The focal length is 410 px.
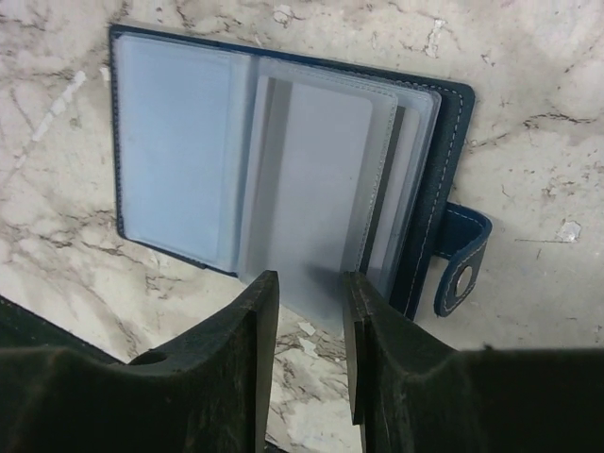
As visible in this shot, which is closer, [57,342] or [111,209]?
[111,209]

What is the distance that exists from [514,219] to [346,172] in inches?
2.43

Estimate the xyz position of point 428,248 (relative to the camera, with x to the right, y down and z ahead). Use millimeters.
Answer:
(47, 8, 149)

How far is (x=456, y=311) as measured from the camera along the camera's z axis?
0.518ft

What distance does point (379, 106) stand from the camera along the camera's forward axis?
5.39 inches

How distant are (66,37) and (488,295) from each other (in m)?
0.230

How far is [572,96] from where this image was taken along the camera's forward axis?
121mm

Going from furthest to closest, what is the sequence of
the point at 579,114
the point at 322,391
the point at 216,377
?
1. the point at 322,391
2. the point at 579,114
3. the point at 216,377

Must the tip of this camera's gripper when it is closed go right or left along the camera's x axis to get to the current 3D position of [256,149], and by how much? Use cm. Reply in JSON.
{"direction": "left", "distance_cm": 2.2}

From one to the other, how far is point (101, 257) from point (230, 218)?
111 millimetres

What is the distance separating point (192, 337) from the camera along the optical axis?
88mm

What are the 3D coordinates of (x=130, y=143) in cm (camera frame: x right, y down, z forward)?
(-7.8, -3.8, 19.3)

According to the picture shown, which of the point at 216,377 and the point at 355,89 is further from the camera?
the point at 355,89

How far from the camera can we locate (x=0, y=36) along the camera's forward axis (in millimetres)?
232

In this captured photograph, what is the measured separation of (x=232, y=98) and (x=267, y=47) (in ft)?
0.080

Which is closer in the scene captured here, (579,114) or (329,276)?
(579,114)

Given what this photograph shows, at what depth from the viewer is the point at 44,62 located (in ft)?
0.730

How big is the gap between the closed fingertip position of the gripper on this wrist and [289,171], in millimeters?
43

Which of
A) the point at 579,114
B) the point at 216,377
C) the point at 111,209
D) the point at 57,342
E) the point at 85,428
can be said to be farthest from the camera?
the point at 57,342

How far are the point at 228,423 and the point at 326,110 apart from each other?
10.9 cm

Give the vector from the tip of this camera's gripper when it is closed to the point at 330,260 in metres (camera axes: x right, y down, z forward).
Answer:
(0.008, -0.006, 0.013)

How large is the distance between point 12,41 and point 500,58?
9.66 inches

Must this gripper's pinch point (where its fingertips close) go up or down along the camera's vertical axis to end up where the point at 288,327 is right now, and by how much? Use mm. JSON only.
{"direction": "down", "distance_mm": 30}

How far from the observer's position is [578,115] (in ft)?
0.398

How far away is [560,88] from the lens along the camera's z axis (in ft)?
0.399

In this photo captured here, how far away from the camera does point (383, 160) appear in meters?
0.141

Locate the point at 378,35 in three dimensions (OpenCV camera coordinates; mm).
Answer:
(27, -67, 142)
